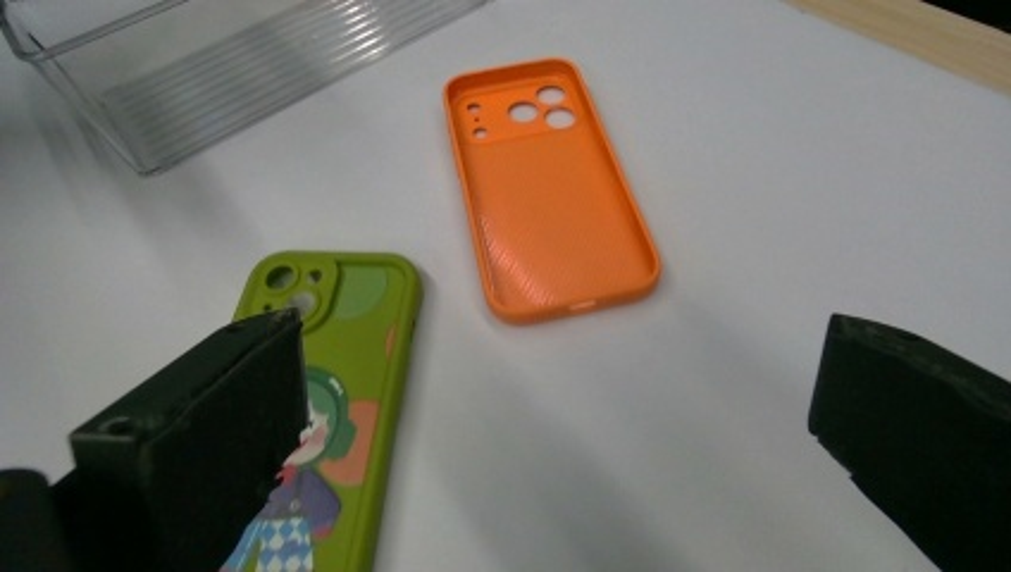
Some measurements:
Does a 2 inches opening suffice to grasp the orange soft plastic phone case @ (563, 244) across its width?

No.

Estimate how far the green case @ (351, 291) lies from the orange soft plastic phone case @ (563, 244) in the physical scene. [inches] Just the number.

3.7

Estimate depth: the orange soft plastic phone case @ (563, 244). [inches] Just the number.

9.2

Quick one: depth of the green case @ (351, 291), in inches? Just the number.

8.6

